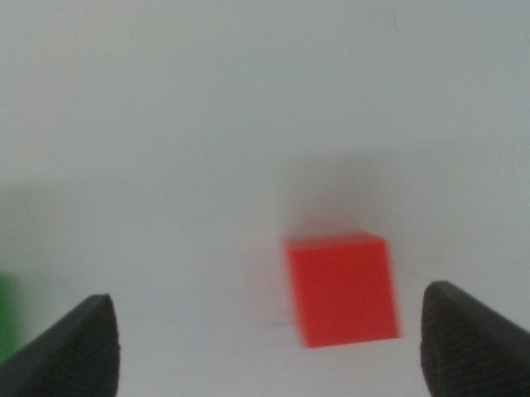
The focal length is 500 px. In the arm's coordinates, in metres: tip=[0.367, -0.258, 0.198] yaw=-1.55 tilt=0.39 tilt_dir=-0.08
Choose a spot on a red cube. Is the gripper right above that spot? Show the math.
Red cube: at (341, 289)
Spot straight below the gripper: (261, 251)
Gap right in the image: about 0.035 m
Gap up in the image: about -0.014 m
Image right, in the arm's axes = (cos(yaw), sin(yaw)) = (cos(-1.55), sin(-1.55)) = (0.021, -1.000)
Image up, in the arm's axes = (-sin(yaw), cos(yaw)) = (1.000, 0.021)
Move = gap right * image right + gap up * image up = 0.035 * (0.021, -1.000) + (-0.014) * (1.000, 0.021) = (-0.013, -0.035) m
Goal = tip + move = (0.367, -0.258) + (-0.013, -0.035) = (0.354, -0.293) m
Length of the move = sqrt((-0.013)^2 + (-0.035)^2) = 0.037 m
Lined up (within 0.02 m)? 0.037 >= 0.02, so no
